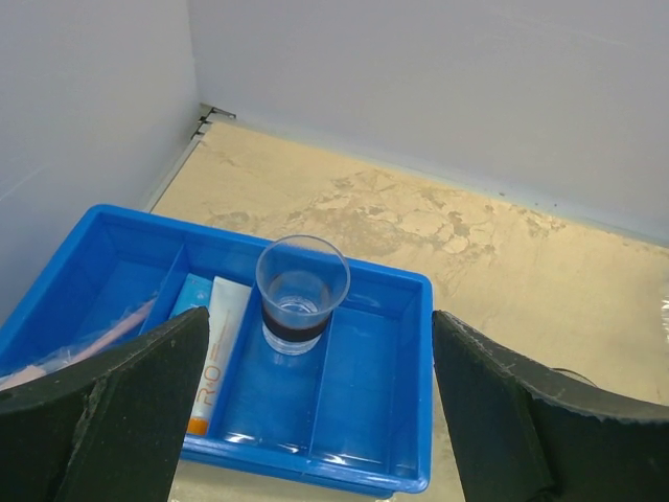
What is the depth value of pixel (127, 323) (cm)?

36.8 cm

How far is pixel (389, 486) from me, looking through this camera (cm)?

29.5 cm

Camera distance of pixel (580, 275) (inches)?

22.4 in

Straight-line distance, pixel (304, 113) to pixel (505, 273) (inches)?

15.0 in

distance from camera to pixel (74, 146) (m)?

0.402 m

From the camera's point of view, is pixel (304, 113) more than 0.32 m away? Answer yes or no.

Yes

